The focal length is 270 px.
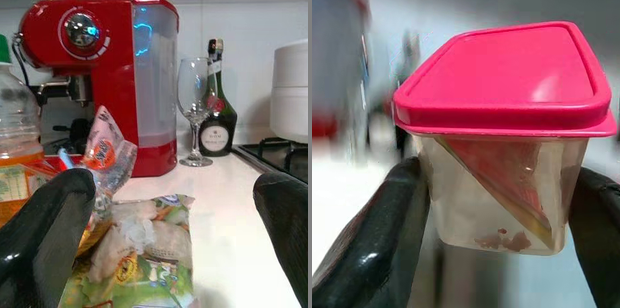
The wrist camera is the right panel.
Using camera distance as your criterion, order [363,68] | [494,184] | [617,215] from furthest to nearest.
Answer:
[363,68] → [494,184] → [617,215]

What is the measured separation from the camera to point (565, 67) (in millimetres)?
87

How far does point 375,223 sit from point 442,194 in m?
0.036

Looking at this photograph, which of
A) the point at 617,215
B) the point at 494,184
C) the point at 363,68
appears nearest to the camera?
the point at 617,215

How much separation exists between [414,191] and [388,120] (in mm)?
487

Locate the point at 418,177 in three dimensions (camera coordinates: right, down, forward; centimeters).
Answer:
(-1.5, 0.8, 8.7)

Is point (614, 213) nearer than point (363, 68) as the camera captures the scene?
Yes

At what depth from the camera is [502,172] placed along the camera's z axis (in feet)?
0.271

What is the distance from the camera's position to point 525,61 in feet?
0.325

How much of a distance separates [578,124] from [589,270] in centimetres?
4.5

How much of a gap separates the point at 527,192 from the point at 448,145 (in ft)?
0.096

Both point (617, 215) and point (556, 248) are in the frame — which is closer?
point (617, 215)

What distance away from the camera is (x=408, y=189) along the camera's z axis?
3.05 inches

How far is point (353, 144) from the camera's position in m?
0.523

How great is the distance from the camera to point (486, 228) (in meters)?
0.105

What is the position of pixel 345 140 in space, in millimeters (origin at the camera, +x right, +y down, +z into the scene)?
(-229, -27, 530)

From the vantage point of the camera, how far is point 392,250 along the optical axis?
60 millimetres

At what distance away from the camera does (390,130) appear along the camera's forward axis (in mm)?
544

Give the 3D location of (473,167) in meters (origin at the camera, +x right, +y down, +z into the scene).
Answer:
(0.002, 0.004, 0.084)

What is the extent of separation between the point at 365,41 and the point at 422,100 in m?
0.530

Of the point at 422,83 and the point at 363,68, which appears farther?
the point at 363,68

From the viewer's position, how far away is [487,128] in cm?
7.0

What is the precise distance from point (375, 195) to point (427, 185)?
0.084 ft
